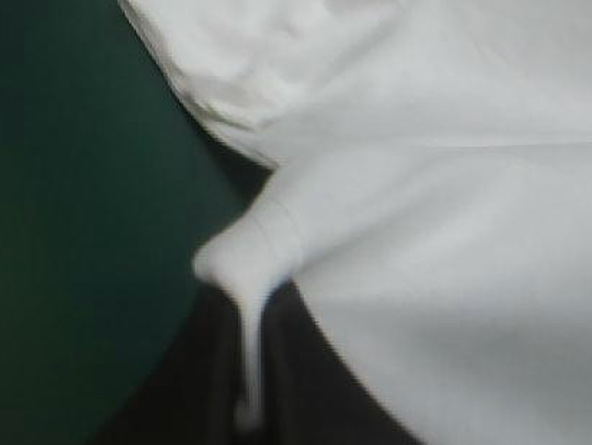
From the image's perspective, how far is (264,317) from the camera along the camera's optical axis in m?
0.103

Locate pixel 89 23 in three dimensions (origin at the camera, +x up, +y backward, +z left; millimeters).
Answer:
(118, -408, 123)

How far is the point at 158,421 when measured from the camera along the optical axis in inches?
3.05

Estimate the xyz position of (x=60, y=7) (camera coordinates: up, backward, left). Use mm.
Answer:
(130, -414, 143)

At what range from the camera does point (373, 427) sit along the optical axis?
7.9 cm

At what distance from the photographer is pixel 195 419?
7.8cm

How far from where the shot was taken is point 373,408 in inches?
3.27

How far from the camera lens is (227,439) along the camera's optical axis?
0.078 m

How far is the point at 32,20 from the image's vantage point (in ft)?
1.355

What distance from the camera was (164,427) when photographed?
0.251 feet

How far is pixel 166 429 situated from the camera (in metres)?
0.076

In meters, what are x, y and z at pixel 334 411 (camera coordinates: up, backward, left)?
(-0.020, -0.081, -0.004)
